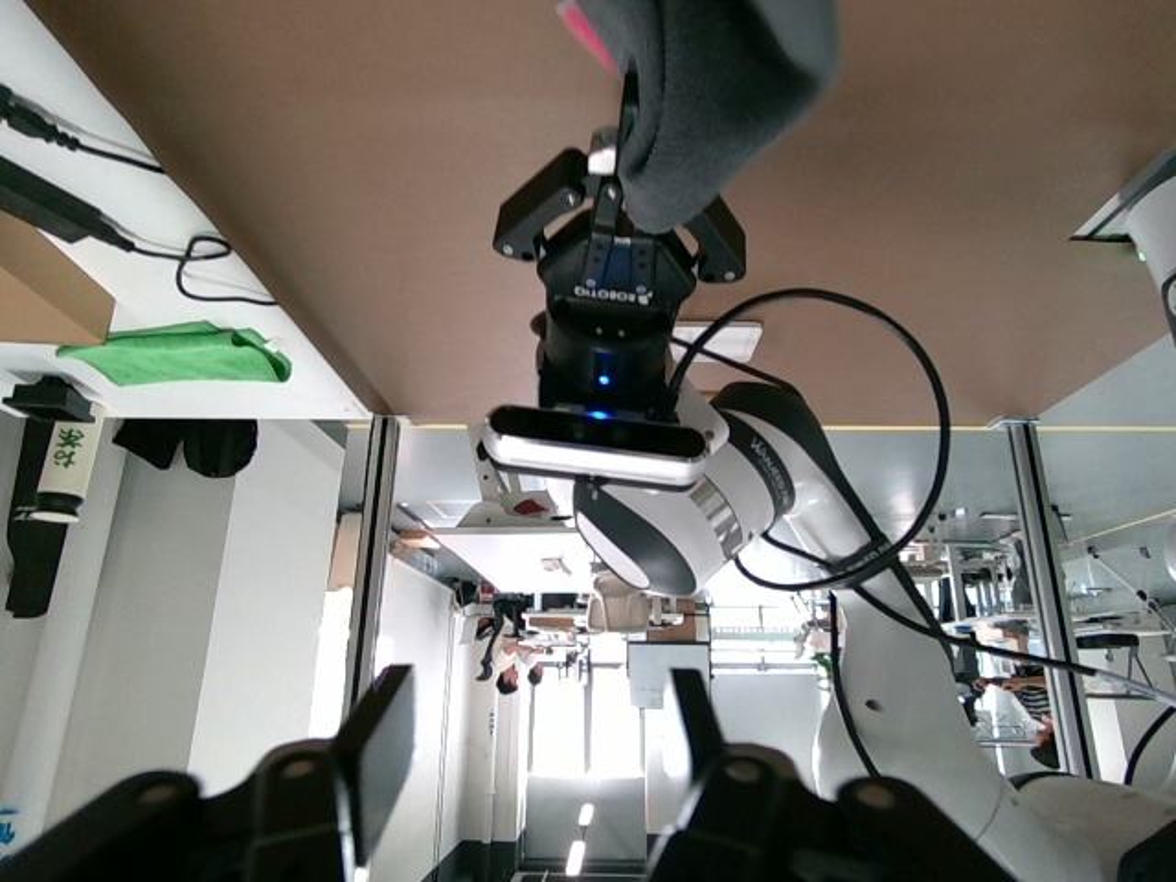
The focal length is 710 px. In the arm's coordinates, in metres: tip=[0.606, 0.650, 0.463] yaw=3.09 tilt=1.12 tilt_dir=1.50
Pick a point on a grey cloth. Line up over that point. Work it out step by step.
Grey cloth: at (728, 68)
Where the gripper would land: above the picture
Offset right in the picture ~ 0.054 m
Offset up in the picture ~ -0.013 m
Picture right, in the arm's axes = (cos(yaw), sin(yaw)) = (cos(3.09), sin(3.09)) = (-0.999, 0.052)
Picture up, in the arm's axes = (-sin(yaw), cos(yaw)) = (-0.052, -0.999)
Move = offset right * picture right + offset up * picture up = 0.054 * (-0.999, 0.052) + (-0.013) * (-0.052, -0.999) = (-0.053, 0.016) m
Target = tip + move = (0.606, 0.650) + (-0.053, 0.016) = (0.553, 0.666) m
Distance to move = sqrt((-0.053)**2 + 0.016**2) = 0.055 m
Lined up before the move (within 0.02 m)? 0.055 >= 0.02, so no
